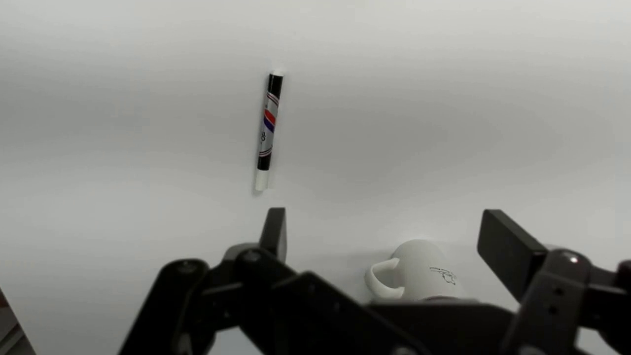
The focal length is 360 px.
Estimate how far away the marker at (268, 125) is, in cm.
44.4
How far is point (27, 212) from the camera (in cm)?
50.2
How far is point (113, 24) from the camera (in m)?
0.412
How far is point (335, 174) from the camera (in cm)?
45.0
